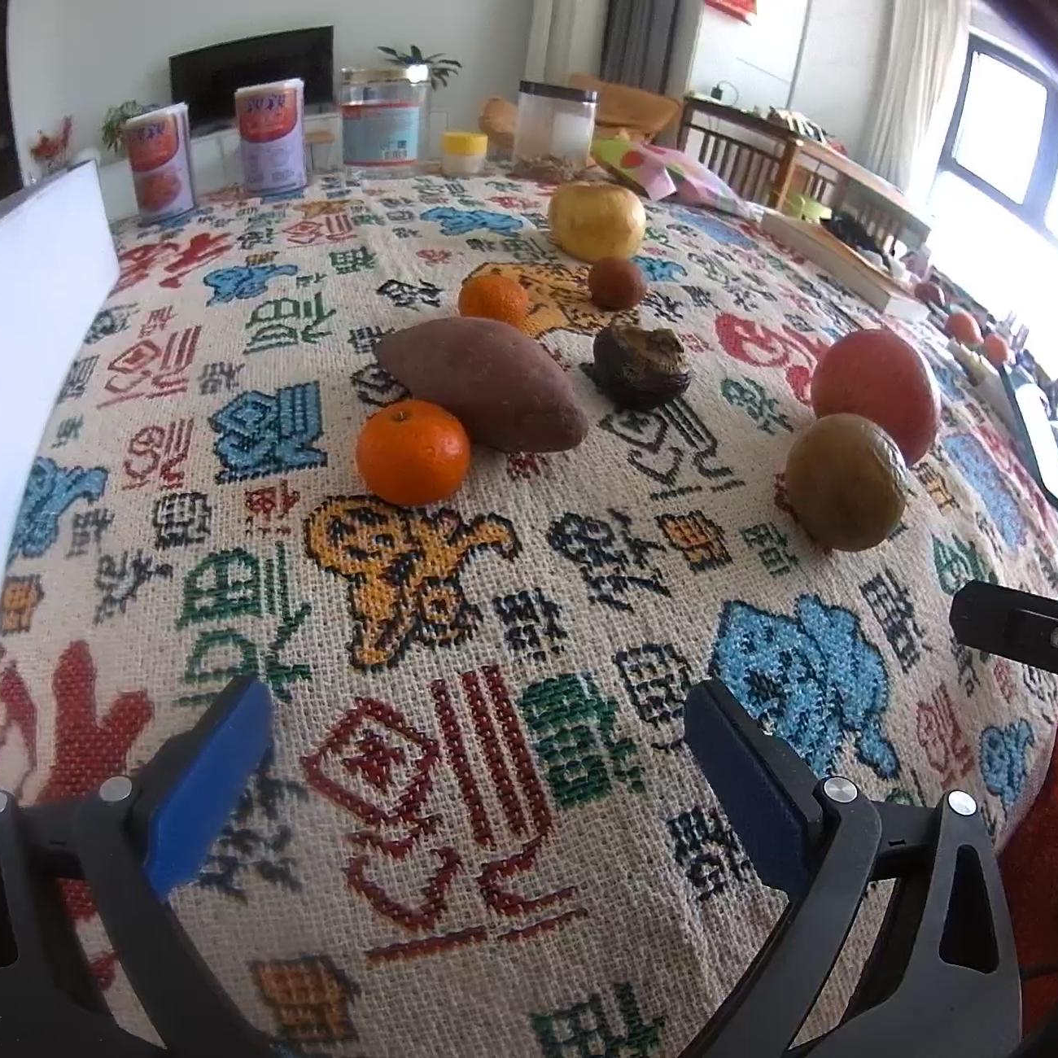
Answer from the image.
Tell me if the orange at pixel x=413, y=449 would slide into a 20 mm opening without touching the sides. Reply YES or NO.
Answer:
NO
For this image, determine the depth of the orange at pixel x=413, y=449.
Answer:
The orange at pixel x=413, y=449 sits about 138 mm away.
